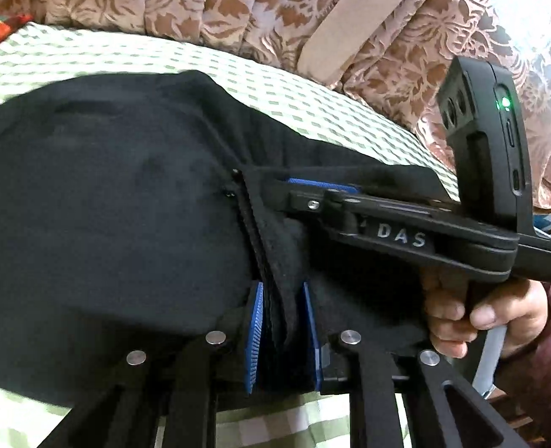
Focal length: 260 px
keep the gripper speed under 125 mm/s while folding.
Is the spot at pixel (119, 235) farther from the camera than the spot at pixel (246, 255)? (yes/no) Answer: No
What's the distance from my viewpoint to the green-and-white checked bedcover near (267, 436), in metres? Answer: Around 0.100 meters.
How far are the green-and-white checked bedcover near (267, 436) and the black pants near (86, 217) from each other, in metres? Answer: Straight line: 0.151 meters.
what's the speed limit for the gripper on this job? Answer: 125 mm/s
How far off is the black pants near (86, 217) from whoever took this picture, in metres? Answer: It's roughly 0.116 meters from the lens.
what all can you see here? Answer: there's a black garment, a checked cloth, some brown patterned fabric, a gripper and a person's hand.
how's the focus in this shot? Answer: a bit soft overall
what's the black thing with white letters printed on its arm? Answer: it's a hand-held gripper device.
